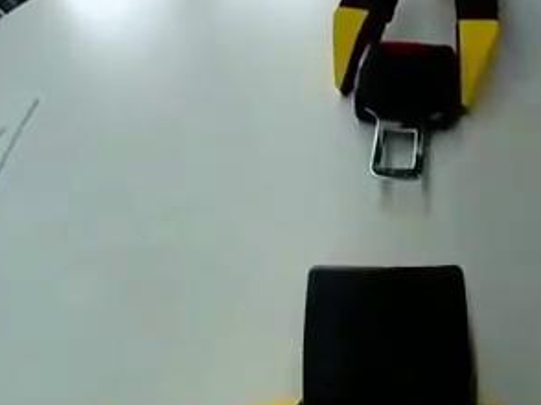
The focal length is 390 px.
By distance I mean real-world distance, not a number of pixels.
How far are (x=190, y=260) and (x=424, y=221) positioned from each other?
3.96 inches

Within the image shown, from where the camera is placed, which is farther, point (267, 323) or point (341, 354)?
point (267, 323)

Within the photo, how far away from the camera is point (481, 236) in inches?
5.46

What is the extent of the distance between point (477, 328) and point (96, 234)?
0.599ft

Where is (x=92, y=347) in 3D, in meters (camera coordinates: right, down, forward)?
(-0.085, 0.062, 0.157)

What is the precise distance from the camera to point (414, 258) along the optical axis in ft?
0.464

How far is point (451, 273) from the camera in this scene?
10.2cm

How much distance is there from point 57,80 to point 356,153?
11.44 inches

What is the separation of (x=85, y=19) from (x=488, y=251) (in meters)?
0.465

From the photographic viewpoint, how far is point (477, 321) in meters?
0.121

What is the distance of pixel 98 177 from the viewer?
0.215m

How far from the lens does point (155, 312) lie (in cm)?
15.8

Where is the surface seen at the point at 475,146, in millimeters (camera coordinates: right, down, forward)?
(95, -28, 163)

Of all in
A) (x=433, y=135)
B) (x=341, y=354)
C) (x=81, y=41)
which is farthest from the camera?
(x=81, y=41)

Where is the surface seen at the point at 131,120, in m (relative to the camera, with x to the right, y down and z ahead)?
(-0.091, -0.051, 0.236)

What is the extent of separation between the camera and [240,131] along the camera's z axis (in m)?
0.203

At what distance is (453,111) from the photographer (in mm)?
167

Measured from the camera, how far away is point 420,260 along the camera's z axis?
0.140m

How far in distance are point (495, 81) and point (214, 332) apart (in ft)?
0.634

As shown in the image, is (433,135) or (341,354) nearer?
(341,354)

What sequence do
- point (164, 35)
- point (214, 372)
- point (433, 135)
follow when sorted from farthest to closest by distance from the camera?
point (164, 35) → point (433, 135) → point (214, 372)

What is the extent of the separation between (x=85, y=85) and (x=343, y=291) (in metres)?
0.277
